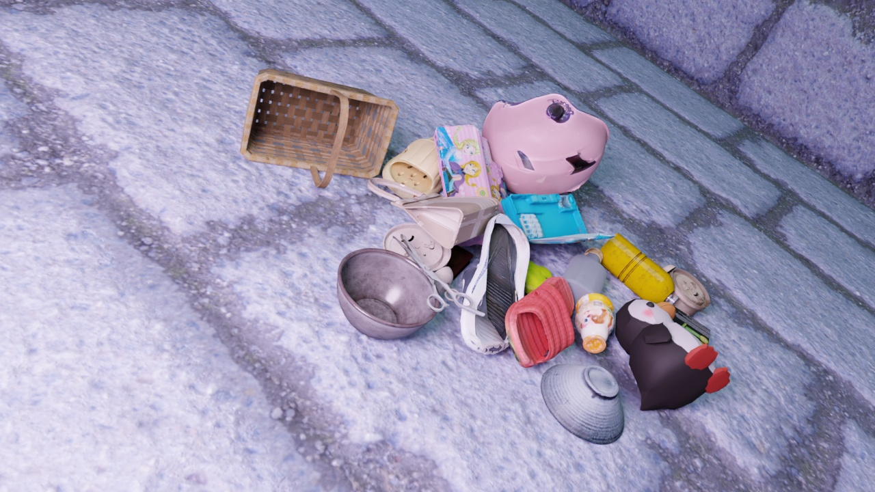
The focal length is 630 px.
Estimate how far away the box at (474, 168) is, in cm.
113.8
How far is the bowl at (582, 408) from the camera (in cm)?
90.0
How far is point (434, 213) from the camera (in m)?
0.973
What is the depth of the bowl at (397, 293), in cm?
85.6
